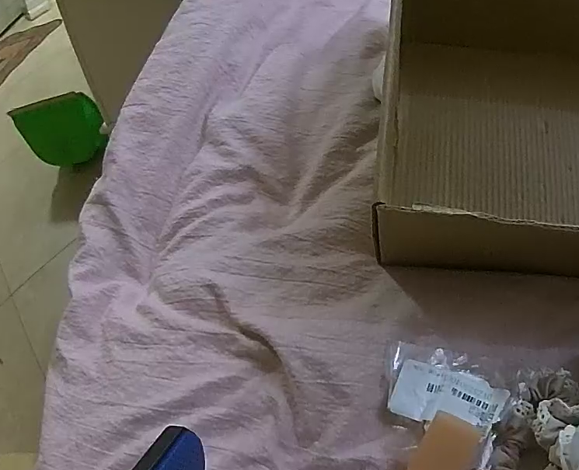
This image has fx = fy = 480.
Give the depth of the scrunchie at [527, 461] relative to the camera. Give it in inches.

7.1

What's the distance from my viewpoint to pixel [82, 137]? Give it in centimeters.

107.7

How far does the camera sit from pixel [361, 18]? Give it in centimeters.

45.5

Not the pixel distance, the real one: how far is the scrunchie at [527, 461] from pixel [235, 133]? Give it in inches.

11.6

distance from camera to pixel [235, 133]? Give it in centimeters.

36.1

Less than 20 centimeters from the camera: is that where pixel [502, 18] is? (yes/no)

No.

